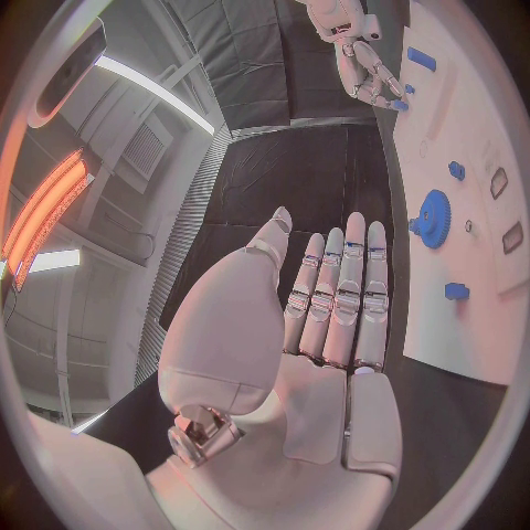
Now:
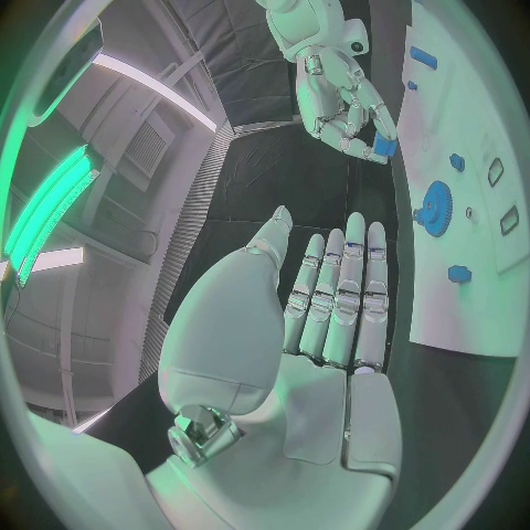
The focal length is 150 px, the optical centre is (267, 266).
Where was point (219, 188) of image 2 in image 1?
[215, 191]
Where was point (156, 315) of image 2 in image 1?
[152, 318]
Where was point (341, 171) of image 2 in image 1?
[338, 176]
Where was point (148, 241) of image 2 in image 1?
[145, 243]
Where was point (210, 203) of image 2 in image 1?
[207, 207]
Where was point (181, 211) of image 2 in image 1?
[178, 214]
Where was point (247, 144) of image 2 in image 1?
[245, 147]
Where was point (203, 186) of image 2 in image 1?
[200, 189]
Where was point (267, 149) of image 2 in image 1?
[264, 153]
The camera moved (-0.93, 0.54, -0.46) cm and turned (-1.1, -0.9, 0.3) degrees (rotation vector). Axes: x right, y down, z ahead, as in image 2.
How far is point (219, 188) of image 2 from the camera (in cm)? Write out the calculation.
Same point in image 1: (215, 191)
Lens distortion: too large to triangulate
Depth by eye: about 112.5 cm
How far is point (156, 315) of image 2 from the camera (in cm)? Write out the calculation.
Same point in image 1: (152, 318)
Lens distortion: too large to triangulate
Depth by eye: about 111.3 cm
